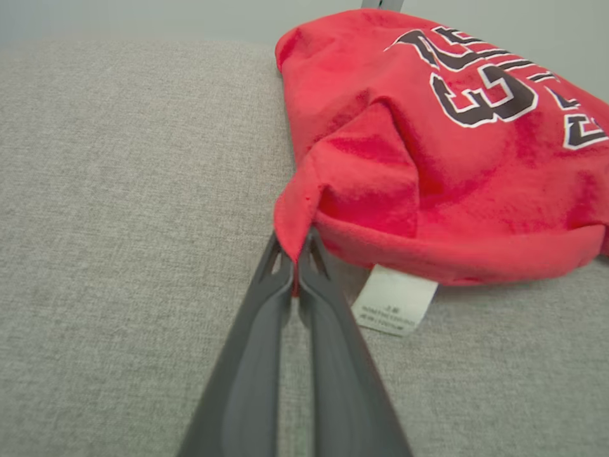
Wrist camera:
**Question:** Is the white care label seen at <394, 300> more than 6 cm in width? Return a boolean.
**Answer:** False

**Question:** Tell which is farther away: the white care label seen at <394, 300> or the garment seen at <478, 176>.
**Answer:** garment

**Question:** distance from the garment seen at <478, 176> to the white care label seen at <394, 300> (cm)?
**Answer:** 9.9

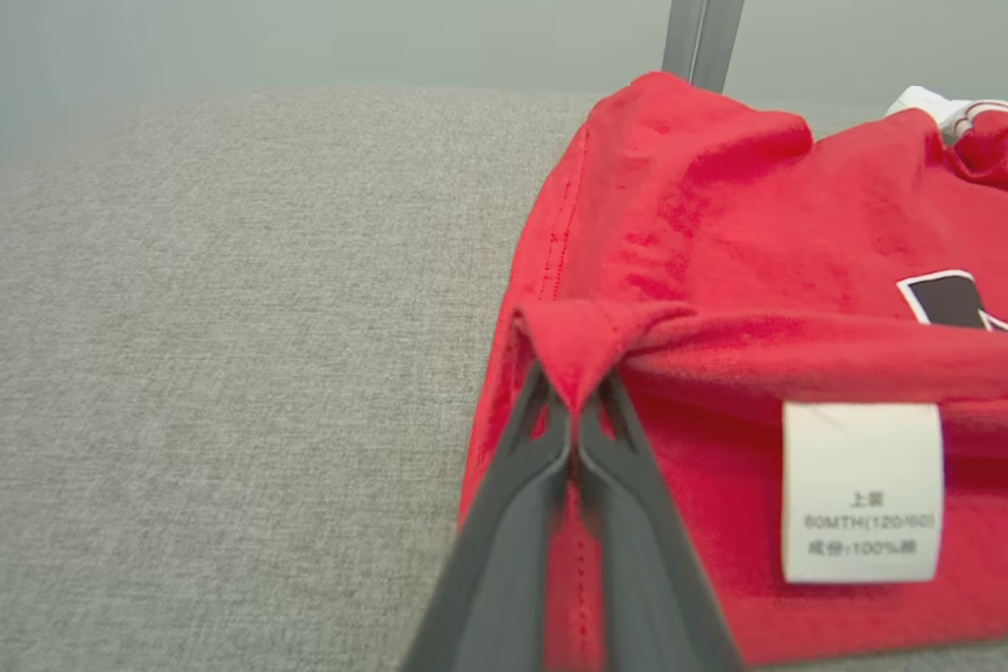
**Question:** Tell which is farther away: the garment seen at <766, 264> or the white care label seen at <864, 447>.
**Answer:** garment

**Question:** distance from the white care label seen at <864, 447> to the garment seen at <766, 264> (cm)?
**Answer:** 10.3

